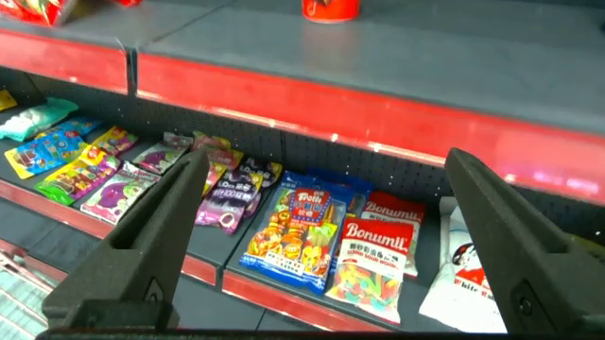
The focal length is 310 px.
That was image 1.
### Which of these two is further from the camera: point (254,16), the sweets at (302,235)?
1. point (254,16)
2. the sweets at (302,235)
2. the sweets at (302,235)

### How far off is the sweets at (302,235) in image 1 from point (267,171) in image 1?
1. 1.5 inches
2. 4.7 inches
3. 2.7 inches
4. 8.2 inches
4. 8.2 inches

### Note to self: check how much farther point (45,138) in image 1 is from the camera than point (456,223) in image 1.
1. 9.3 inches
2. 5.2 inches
1. 9.3 inches

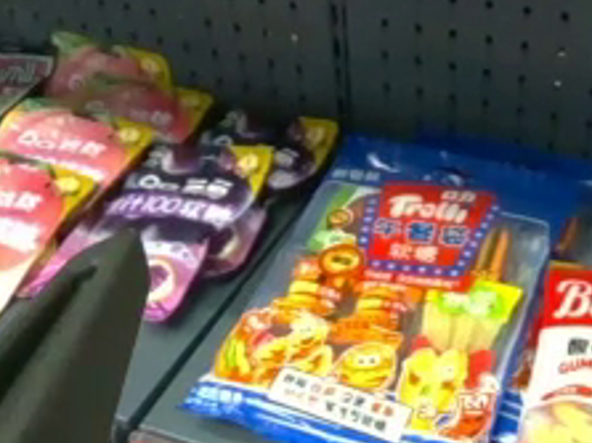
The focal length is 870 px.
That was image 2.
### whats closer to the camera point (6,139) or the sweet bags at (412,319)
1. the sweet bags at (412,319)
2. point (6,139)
1. the sweet bags at (412,319)

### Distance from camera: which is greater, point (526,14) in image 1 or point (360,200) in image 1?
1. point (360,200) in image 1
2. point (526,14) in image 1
1. point (360,200) in image 1

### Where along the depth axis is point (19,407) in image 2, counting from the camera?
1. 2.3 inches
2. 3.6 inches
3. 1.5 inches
2. 3.6 inches

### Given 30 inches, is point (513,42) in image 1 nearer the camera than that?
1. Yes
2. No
1. Yes

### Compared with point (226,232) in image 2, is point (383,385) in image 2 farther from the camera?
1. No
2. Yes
1. No

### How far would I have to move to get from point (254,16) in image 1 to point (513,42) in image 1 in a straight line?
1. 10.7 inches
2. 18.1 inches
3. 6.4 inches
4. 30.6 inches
1. 10.7 inches

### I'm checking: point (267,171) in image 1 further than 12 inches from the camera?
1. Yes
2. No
1. Yes

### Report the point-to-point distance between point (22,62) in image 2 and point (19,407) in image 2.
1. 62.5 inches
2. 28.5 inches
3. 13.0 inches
2. 28.5 inches

